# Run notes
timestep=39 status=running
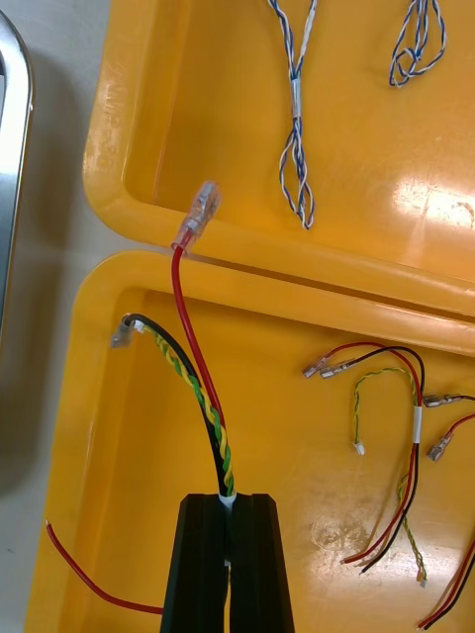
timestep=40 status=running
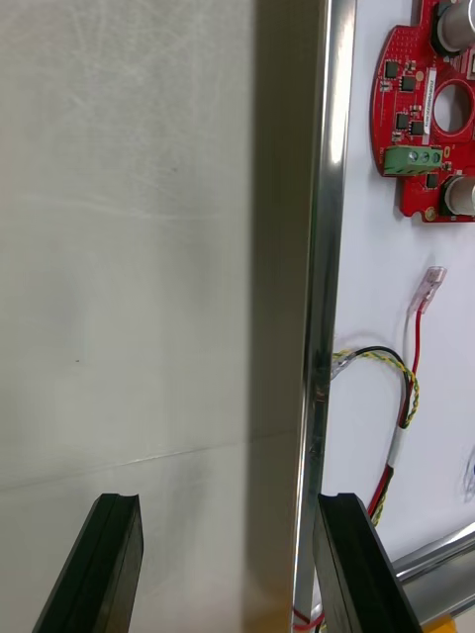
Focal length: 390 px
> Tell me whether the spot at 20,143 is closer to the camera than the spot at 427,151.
Yes.
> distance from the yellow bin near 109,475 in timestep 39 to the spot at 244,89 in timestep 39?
0.23 m.
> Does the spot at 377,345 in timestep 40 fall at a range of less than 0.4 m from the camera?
Yes.
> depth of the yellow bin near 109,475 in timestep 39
0.24 m.
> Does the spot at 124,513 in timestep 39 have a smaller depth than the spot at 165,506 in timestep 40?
No.
